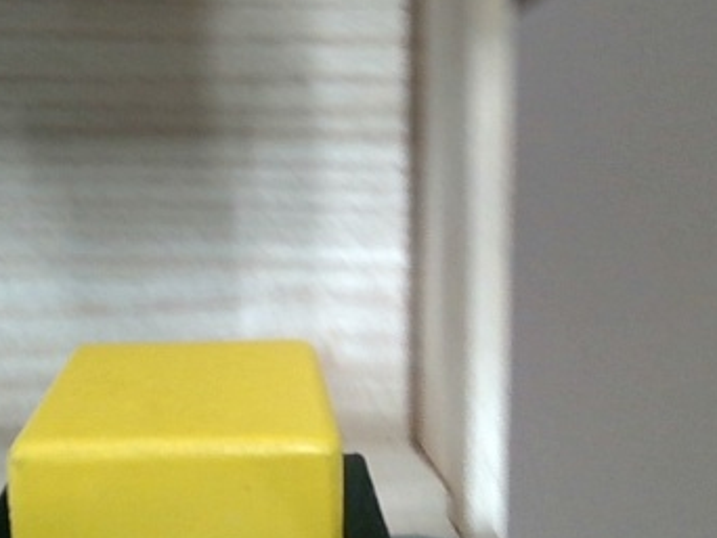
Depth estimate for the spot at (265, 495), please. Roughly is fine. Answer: The photo places the spot at (265, 495) at a depth of 12 centimetres.
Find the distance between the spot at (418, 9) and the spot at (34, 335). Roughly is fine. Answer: The 3D distance between the spot at (418, 9) and the spot at (34, 335) comes to 16 centimetres.
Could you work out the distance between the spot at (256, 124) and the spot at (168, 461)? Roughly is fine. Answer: The straight-line distance between the spot at (256, 124) and the spot at (168, 461) is 16 centimetres.
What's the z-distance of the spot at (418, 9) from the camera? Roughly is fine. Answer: The spot at (418, 9) is at a depth of 26 centimetres.
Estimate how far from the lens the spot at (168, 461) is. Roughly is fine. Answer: The z-distance from the camera to the spot at (168, 461) is 12 centimetres.
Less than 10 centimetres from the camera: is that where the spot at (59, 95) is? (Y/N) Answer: N
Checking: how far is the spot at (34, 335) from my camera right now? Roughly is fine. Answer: The z-distance from the camera to the spot at (34, 335) is 25 centimetres.
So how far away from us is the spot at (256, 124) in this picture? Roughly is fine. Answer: The camera's distance to the spot at (256, 124) comes out to 26 centimetres.
